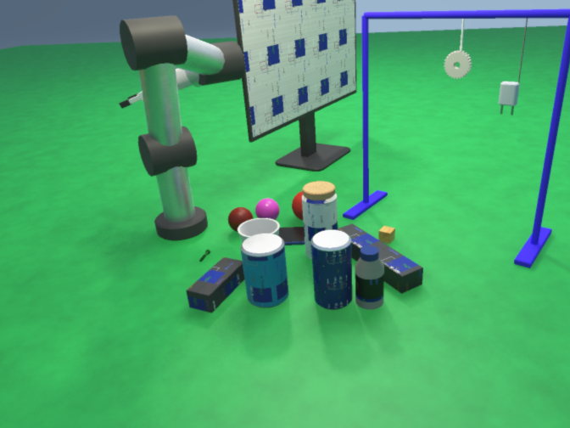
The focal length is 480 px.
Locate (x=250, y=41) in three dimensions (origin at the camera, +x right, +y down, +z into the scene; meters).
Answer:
(-0.081, -0.413, 1.144)

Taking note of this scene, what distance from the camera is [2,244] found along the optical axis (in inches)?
44.26

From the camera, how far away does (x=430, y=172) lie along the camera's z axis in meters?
1.320

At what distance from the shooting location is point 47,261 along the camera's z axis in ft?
3.405

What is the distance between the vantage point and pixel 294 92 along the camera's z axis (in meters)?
1.341

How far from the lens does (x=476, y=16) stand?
825mm

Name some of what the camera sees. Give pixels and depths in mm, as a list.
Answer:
- bottle [369,278]: 767 mm
- ball [238,217]: 1051 mm
- jar [318,211]: 887 mm

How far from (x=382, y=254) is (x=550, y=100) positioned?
1.520 m

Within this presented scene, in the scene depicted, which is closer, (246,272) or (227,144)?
(246,272)

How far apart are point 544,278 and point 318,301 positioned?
409 millimetres

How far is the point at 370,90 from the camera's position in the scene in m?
2.359

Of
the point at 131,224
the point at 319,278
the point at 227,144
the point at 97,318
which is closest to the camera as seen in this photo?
the point at 319,278

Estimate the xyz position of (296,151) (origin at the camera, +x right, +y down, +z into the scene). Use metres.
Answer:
(0.038, -0.202, 1.544)

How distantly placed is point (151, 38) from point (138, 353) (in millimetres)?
541

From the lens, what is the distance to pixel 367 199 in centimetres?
114.0

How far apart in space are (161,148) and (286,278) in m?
0.392

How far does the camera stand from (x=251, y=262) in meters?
0.784
